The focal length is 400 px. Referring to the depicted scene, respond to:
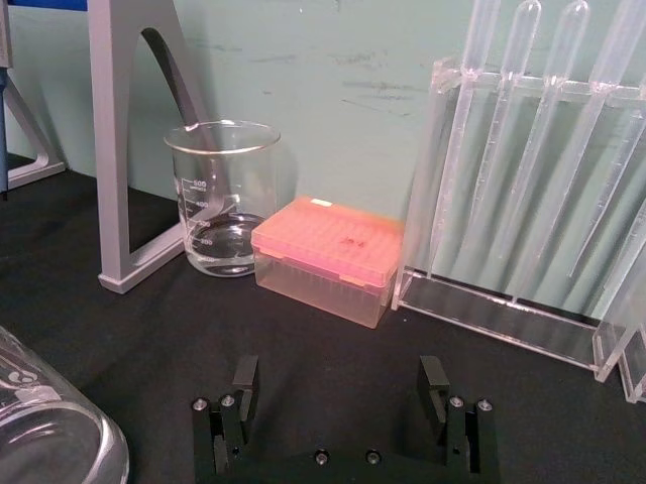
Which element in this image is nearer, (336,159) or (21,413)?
(21,413)

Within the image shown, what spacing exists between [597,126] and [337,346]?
0.230 metres

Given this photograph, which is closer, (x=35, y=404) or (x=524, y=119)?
(x=35, y=404)

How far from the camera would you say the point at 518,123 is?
27.8 cm

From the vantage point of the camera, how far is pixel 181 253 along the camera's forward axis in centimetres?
38.1

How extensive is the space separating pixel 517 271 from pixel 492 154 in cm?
10.6

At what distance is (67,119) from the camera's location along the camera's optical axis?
50.3 cm

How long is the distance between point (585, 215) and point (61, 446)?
1.177ft

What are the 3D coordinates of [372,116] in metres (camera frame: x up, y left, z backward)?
(0.105, -0.044, -0.330)

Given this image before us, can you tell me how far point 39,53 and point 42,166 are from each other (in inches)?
5.48

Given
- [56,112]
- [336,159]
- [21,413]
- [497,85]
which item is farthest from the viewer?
[56,112]

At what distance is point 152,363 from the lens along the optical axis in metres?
0.268

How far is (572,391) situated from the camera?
25.9cm

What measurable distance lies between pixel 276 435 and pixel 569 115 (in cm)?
27.5

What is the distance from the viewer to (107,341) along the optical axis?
283 mm

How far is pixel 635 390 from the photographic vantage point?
9.93 inches

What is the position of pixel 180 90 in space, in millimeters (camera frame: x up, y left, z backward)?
(131, 121, -340)

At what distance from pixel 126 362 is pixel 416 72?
0.295 metres

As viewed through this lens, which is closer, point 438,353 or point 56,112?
point 438,353

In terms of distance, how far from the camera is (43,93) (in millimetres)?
500

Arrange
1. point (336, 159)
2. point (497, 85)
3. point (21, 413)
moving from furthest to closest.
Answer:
point (336, 159) > point (497, 85) > point (21, 413)

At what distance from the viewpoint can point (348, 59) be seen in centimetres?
31.7

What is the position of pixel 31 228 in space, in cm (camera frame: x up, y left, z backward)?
(1.5, 30.1, -41.1)
